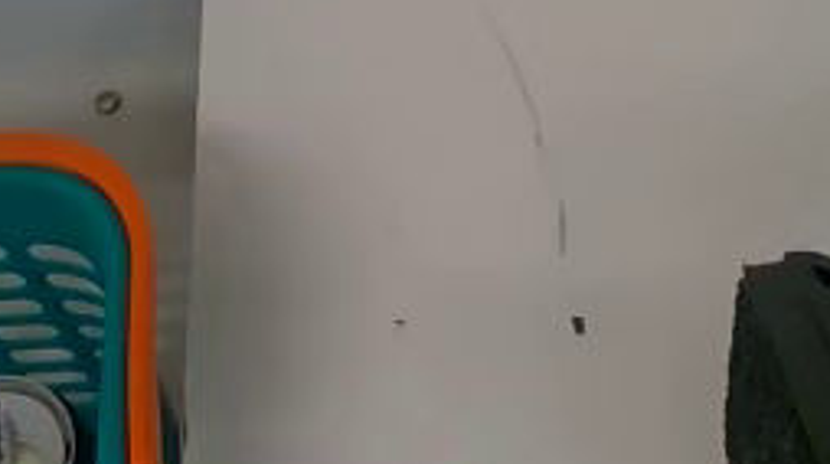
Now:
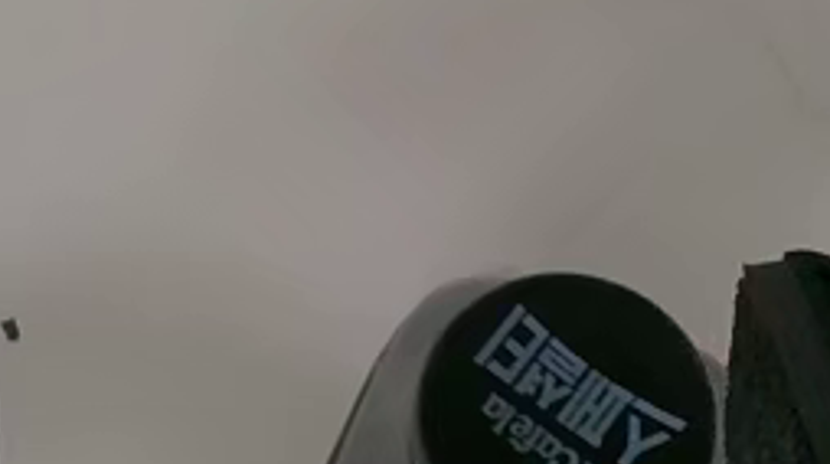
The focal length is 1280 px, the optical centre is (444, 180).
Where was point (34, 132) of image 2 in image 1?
[624, 171]
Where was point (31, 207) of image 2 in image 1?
[611, 231]
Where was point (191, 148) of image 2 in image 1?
[750, 219]
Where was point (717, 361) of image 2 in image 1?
out of view
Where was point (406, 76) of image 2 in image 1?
out of view
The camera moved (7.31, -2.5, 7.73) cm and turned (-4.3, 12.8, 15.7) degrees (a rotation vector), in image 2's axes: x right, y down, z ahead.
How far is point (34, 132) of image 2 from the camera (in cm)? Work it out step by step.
Match in image 1: (624, 171)
Lens distortion: small
Without the rotation = (624, 171) rotated by (4.3, -12.8, -15.7) degrees = (318, 67)
Disparity in x = 318 - 34 = 284 px
Pixels from centre = 318 - 444 = -126 px
Depth = (focal length * move right - pixels from centre * move ahead) / disparity = (1280 * 7.31 - (-126) * 7.73) / 284 = (9356.8 - (-973.98)) / 284 = 10330.78 / 284 = 36.4 cm
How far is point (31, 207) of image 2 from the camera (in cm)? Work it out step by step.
Match in image 1: (611, 231)
Lens distortion: small
Without the rotation = (611, 231) rotated by (4.3, -12.8, -15.7) degrees = (322, 128)
Disparity in x = 322 - 31 = 291 px
Pixels from centre = 322 - 444 = -122 px
Depth = (focal length * move right - pixels from centre * move ahead) / disparity = (1280 * 7.31 - (-122) * 7.73) / 291 = (9356.8 - (-943.06)) / 291 = 10299.86 / 291 = 35.4 cm
